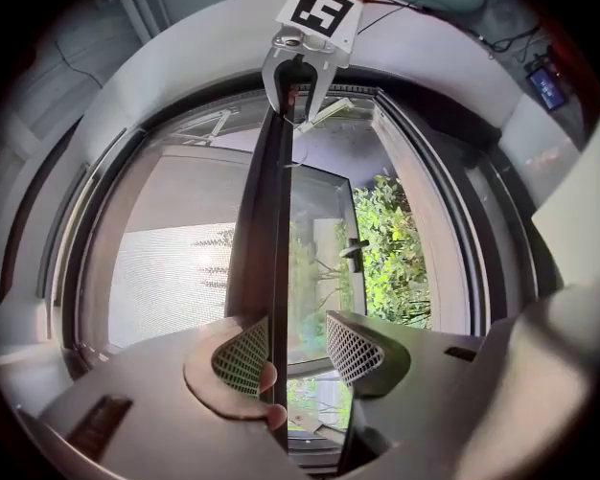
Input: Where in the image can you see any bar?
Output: (x=269, y=216)
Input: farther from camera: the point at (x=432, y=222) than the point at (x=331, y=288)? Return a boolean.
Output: false
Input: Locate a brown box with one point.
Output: I can't answer that: there isn't a brown box in the photo.
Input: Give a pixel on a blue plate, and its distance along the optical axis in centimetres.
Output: This photo doesn't show any blue plate.
